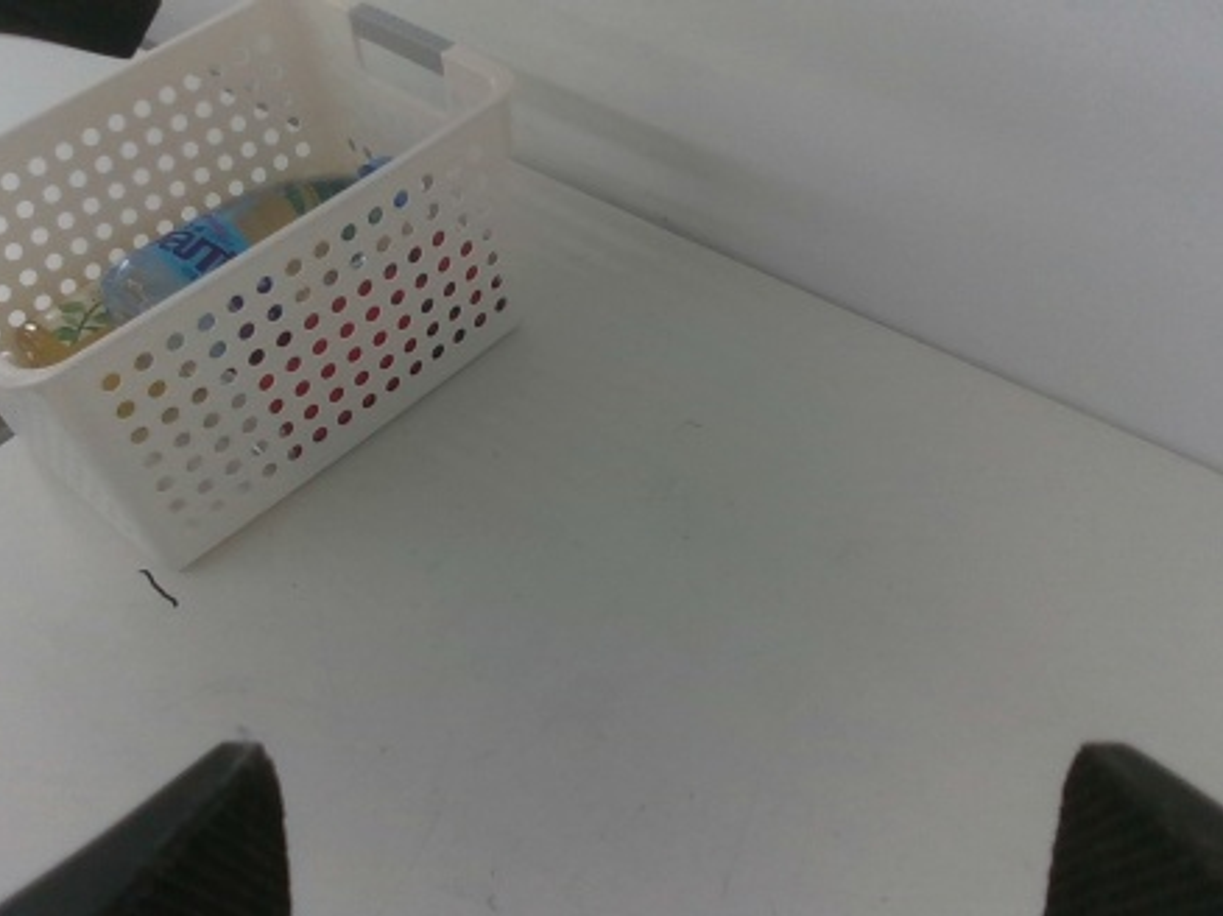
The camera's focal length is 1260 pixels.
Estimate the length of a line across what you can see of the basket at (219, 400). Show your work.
Physical size ≈ 21.7 cm
Edges: (115, 73), (368, 435)
Apparent size = sqrt((368 - 115)^2 + (435 - 73)^2) = 442 px
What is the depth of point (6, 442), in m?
0.683
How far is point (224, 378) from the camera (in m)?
0.552
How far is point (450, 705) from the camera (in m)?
0.547
